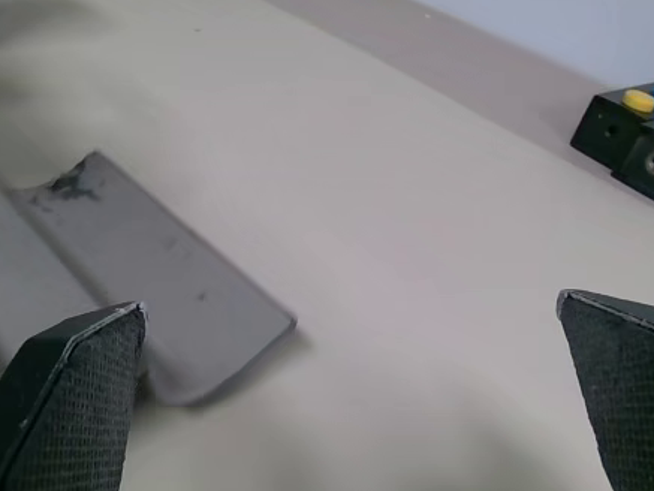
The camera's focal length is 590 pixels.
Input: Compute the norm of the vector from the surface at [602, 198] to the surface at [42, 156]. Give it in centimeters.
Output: 32.6 cm
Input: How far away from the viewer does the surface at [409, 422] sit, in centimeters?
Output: 20.5 cm
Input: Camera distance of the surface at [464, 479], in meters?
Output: 0.190 m
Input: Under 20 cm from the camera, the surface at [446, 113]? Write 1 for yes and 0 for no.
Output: 0
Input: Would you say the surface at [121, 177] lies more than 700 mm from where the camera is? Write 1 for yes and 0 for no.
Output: 0
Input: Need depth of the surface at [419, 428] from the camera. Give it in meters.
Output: 0.204 m
